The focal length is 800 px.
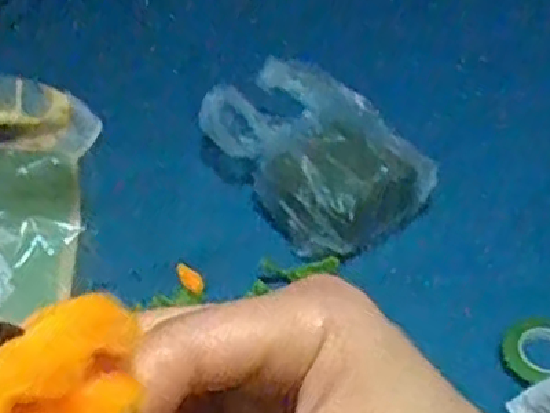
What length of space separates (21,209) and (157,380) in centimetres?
65.5

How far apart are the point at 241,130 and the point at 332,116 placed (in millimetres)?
101

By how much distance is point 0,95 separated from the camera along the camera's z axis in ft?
2.95

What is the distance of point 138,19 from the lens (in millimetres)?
985

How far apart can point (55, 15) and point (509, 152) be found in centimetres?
62.4

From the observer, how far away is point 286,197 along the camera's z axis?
2.619 ft

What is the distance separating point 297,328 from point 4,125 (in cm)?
75.7

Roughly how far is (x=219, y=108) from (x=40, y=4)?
0.36 m

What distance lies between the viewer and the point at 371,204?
755 mm

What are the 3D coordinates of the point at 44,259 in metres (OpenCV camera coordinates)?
(-0.219, 0.050, 0.765)

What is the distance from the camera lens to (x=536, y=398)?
596 mm

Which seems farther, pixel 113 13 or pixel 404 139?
pixel 113 13

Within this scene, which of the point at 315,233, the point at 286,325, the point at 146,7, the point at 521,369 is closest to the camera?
the point at 286,325

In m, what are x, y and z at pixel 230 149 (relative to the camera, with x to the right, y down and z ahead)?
(-0.047, -0.060, 0.848)

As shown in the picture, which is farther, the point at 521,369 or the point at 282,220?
the point at 282,220

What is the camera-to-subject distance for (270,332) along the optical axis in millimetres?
185

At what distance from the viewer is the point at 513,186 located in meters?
0.74

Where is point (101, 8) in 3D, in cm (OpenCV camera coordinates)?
(-21.5, -24.4, 101.1)

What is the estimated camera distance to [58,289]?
29.96 inches

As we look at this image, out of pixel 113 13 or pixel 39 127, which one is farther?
pixel 113 13

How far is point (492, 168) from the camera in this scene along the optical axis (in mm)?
740

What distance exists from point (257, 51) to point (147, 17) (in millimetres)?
172

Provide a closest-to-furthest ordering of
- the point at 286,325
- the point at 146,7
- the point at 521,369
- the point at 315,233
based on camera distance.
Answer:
1. the point at 286,325
2. the point at 521,369
3. the point at 315,233
4. the point at 146,7
